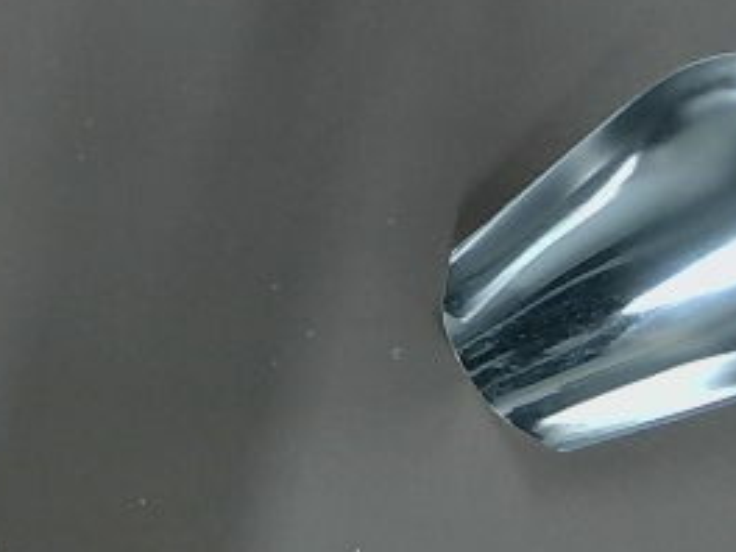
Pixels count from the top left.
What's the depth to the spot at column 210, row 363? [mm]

420 mm

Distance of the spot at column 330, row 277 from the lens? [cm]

42.2 cm

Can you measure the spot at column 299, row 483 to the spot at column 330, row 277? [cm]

6.6 cm

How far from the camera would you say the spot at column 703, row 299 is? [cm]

40.0 cm

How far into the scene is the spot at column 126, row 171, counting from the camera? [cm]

42.2 cm

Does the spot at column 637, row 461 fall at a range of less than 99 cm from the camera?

Yes

